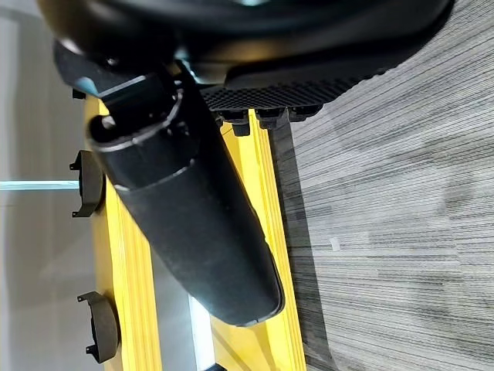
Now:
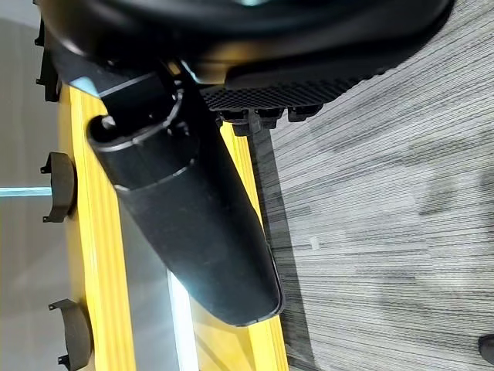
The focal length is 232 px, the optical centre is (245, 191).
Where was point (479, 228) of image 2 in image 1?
out of view
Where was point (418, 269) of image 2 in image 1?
[446, 275]
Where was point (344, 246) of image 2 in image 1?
[367, 248]
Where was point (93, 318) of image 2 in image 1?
[121, 311]
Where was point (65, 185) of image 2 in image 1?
[95, 183]
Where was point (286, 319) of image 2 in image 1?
[304, 318]
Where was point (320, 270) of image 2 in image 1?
[340, 271]
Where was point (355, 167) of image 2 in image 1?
[381, 167]
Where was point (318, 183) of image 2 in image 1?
[340, 183]
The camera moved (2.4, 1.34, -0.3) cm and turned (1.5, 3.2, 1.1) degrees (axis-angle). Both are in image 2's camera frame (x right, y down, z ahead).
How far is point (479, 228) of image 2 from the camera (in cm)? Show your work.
Match in image 1: out of view, so can't triangulate
Depth: about 48.9 cm
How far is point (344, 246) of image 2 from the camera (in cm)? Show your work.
Match in image 1: (367, 248)
Lens distortion: small
Corrected for the turn = (367, 248) rotated by (-1.5, -3.2, -1.1) degrees = (353, 251)
Shift in x = 353 - 344 = 9 px, too small to triangulate
Depth: about 70.7 cm
